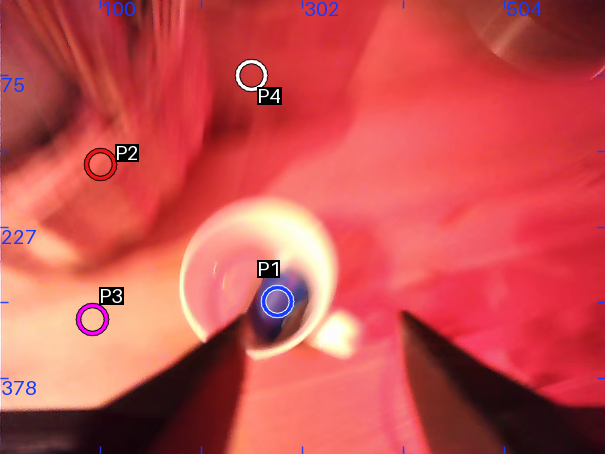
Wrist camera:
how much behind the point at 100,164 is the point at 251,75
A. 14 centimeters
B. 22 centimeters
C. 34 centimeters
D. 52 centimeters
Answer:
A
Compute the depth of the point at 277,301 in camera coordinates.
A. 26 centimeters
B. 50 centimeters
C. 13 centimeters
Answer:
A
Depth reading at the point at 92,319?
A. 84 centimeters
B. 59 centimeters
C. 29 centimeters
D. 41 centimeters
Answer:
C
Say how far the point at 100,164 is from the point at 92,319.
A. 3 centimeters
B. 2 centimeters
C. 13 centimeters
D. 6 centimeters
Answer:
C
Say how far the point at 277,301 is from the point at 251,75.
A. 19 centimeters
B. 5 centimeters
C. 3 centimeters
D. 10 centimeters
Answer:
A
